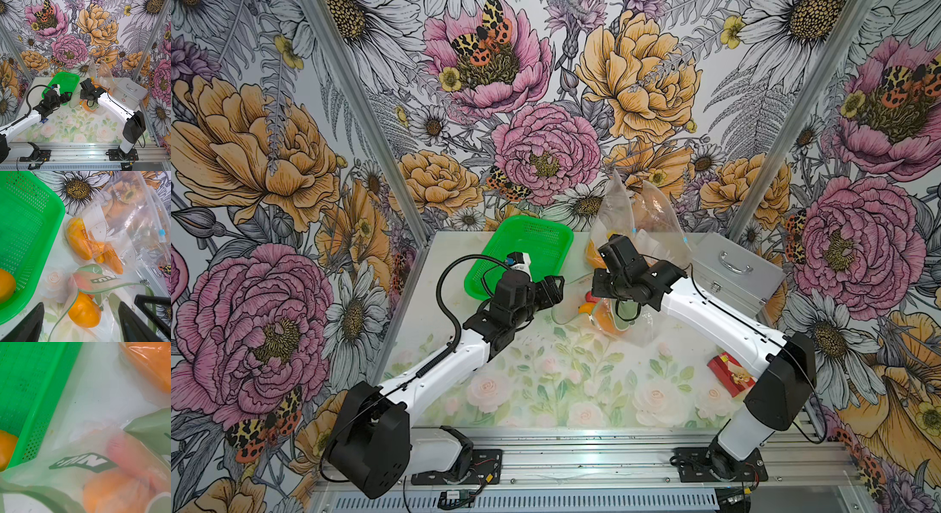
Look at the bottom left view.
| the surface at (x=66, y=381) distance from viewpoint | 13.8 inches |
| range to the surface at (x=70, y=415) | 13.4 inches |
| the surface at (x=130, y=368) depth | 12.9 inches |
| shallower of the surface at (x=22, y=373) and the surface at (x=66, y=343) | the surface at (x=66, y=343) |
